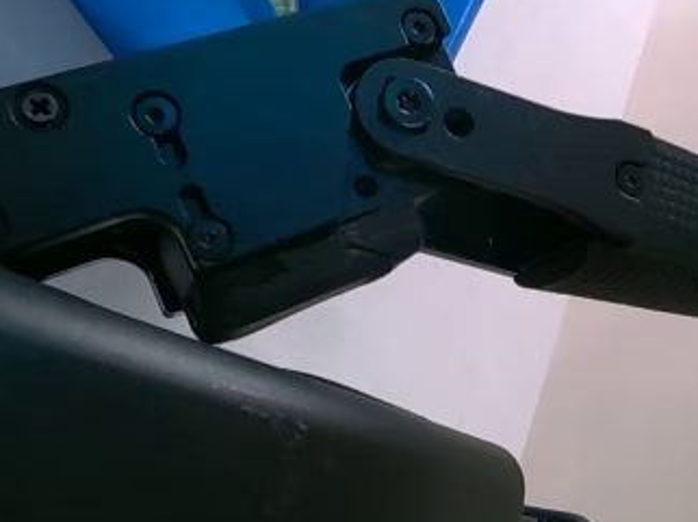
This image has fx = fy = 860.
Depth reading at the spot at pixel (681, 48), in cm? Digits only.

112.1

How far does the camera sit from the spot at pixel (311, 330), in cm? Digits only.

37.3

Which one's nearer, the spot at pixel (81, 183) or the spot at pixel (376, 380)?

spot at pixel (81, 183)

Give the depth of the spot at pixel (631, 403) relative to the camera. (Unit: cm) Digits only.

93.7

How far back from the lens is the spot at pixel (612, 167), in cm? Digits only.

9.1

